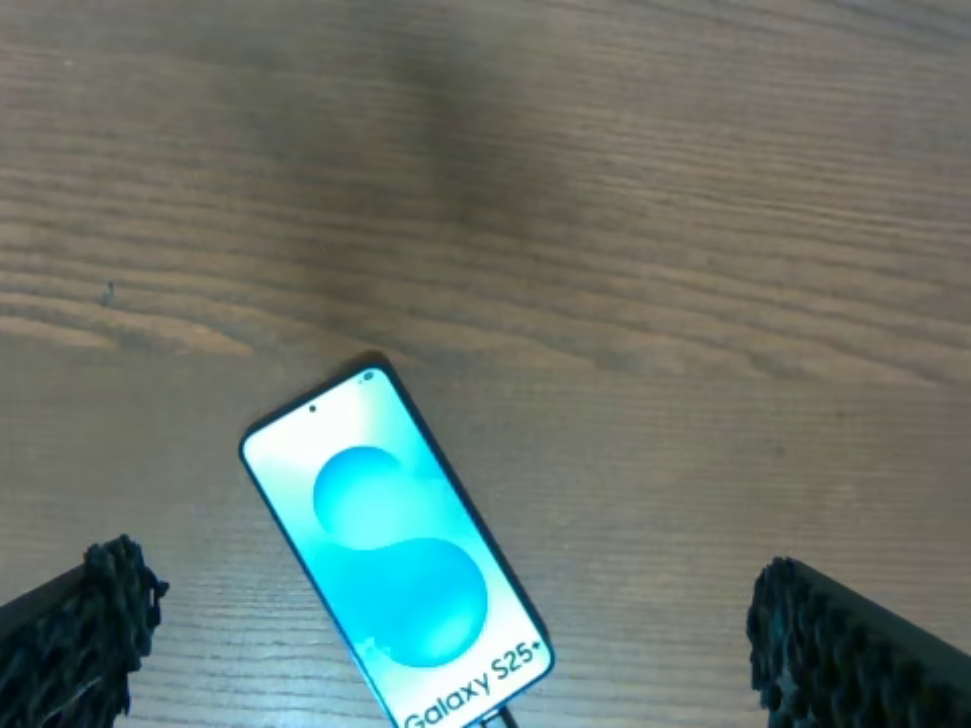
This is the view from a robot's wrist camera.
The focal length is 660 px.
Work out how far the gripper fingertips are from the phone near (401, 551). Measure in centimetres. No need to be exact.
20 centimetres.

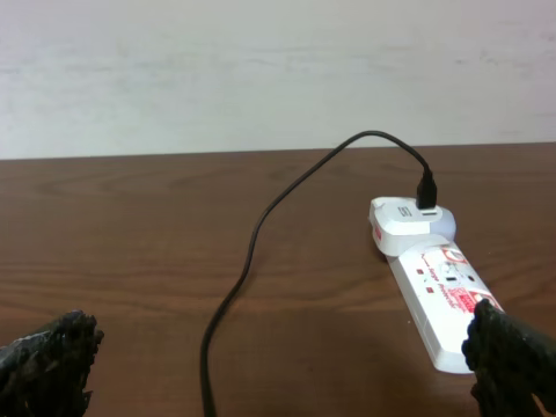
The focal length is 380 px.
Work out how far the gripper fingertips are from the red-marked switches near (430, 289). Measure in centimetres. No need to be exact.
25 centimetres.

